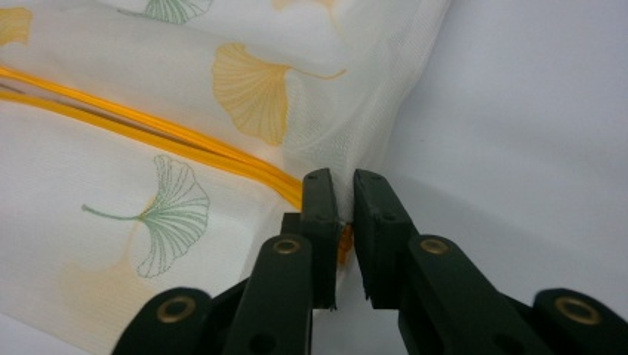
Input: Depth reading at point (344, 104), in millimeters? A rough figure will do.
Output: 142
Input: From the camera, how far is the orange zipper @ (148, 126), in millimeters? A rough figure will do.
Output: 163
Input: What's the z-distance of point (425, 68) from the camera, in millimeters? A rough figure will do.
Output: 149
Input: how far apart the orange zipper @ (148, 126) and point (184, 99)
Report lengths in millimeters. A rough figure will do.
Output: 24
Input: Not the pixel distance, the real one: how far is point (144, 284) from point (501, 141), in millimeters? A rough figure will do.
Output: 171
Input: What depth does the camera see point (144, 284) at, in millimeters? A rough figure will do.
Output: 144
